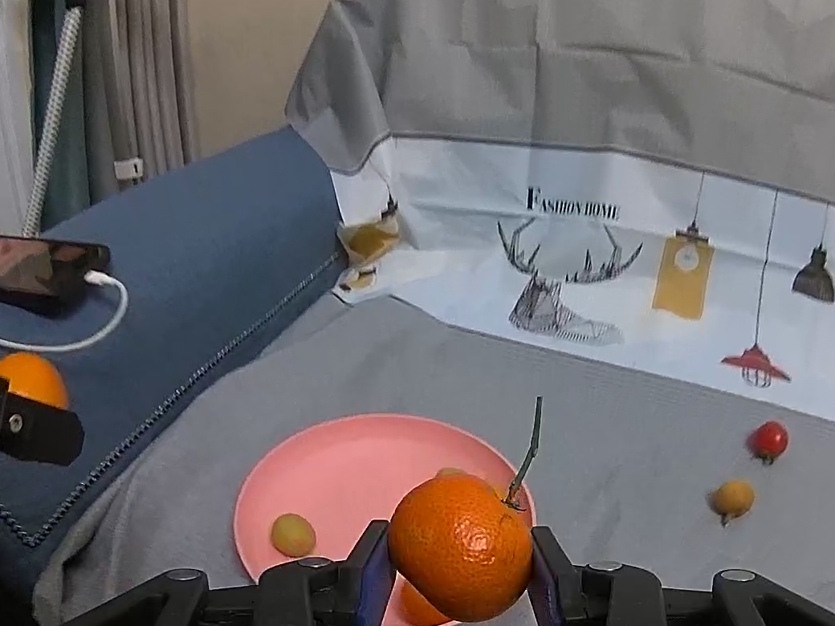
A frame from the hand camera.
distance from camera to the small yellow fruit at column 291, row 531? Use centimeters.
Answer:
37.1 centimeters
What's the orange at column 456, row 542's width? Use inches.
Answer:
1.3 inches
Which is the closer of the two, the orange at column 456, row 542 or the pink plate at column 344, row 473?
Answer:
the orange
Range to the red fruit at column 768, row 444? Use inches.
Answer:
18.7 inches
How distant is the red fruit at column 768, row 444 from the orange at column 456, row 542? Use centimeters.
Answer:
44.2 centimeters
